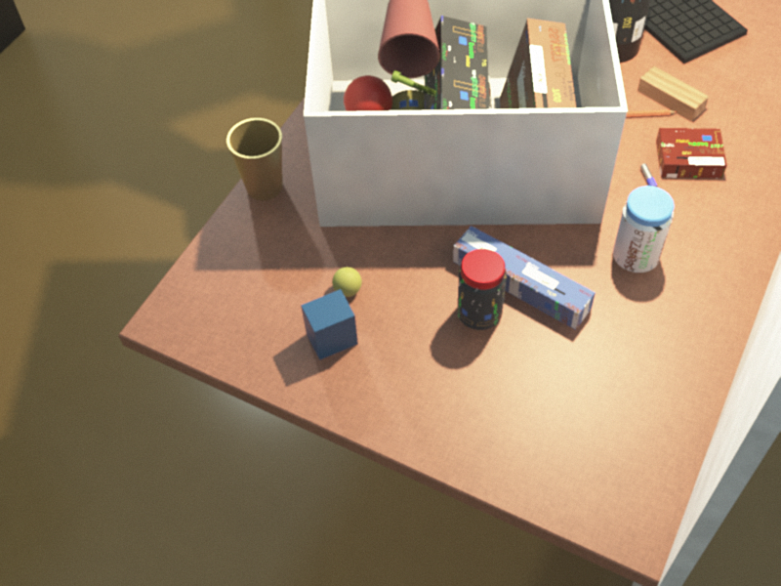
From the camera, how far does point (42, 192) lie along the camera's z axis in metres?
2.380

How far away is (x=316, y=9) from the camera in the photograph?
134.9 centimetres

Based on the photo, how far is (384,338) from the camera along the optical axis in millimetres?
1303

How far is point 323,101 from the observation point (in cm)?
142.2

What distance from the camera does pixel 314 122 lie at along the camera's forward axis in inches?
48.94

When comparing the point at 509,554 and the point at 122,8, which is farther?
the point at 122,8

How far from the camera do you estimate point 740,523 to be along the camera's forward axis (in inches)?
72.98

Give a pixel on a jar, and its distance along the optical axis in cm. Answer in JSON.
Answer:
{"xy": [643, 229], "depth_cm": 127.1}

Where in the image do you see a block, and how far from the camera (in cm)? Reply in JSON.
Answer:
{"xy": [673, 93], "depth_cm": 150.3}

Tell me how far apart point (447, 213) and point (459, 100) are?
0.159 meters

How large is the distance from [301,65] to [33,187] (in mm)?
745

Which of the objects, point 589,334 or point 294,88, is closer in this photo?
point 589,334

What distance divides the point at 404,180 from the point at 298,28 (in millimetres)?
1495

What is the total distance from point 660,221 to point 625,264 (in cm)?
10.0

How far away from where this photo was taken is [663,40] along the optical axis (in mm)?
1596

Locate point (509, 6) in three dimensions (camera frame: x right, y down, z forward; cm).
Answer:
(17.4, -42.1, 145.4)

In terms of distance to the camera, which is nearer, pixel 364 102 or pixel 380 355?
pixel 380 355

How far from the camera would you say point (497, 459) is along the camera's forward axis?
119.9cm

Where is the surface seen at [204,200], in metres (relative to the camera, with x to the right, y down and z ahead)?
(-0.441, -0.219, 2.349)
